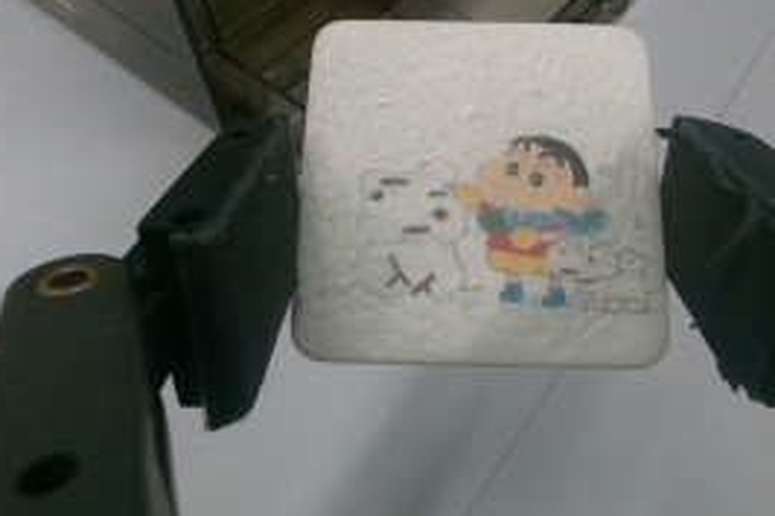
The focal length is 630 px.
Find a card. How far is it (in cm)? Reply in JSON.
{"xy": [482, 243], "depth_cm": 9.3}
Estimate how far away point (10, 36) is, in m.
0.239
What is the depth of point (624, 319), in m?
0.090
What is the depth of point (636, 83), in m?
0.100
